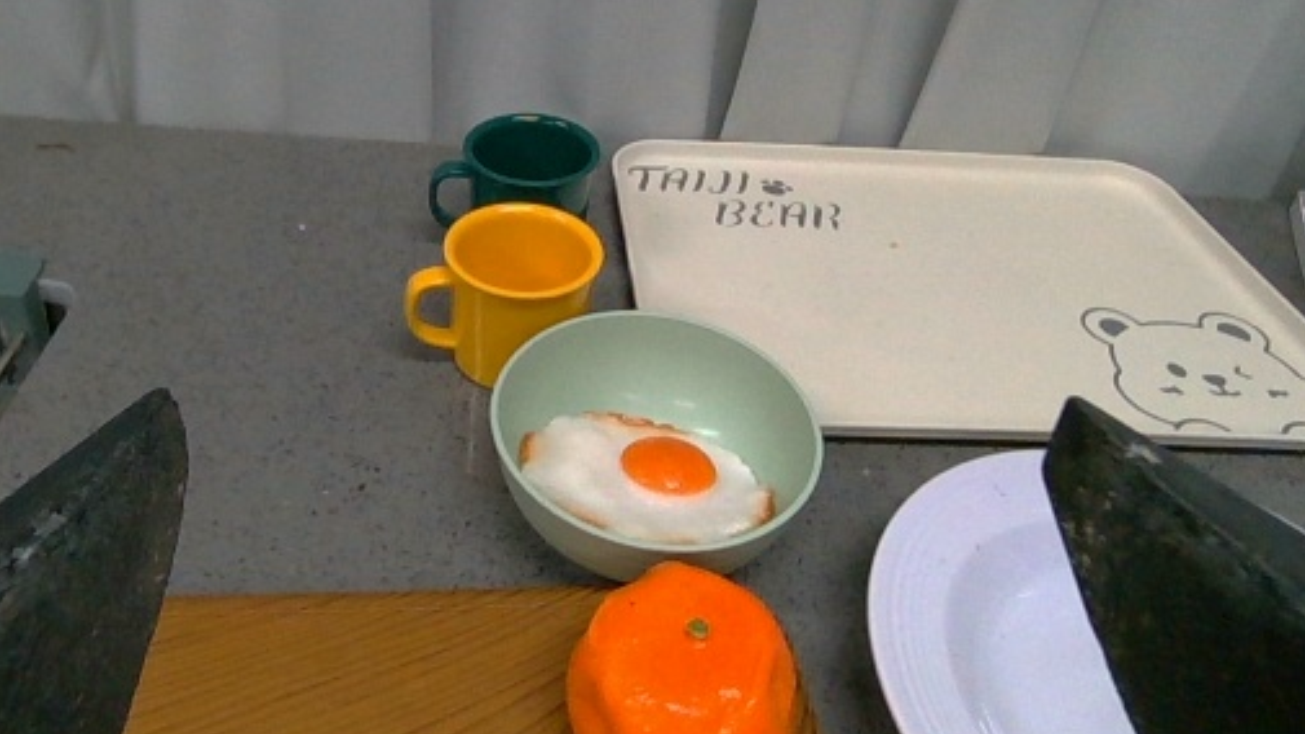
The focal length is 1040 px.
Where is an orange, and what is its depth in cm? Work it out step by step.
Pixel: (683, 683)
Edge pixels: (567, 690), (797, 690)
Span in pixels = 797 - 567 = 230 px
Real span ≈ 7.3 cm
Depth = focal length · real span / span in pixels = 1040 · 7.3 / 230 = 33.0 cm
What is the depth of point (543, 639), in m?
0.387
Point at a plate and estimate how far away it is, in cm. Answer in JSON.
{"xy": [1006, 704], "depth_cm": 38.3}
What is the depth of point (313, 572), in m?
0.420
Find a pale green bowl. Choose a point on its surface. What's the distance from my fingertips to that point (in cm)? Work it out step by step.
Where the fingertips would meet: pixel (616, 426), depth ≈ 10.2 cm
Pale green bowl: pixel (649, 365), depth ≈ 48.4 cm
Forward = object depth - fingertip depth = 48.4 - 10.2 = 38.2 cm
Right of the fingertips ≈ 5.4 cm
Down from the fingertips ≈ 4.1 cm
Total distance = √(forward² + right² + down²) = √(38.2² + 5.4² + 4.1²) = 38.8 cm
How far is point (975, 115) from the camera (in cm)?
70.2
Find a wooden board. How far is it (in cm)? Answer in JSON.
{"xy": [298, 717], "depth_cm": 35.4}
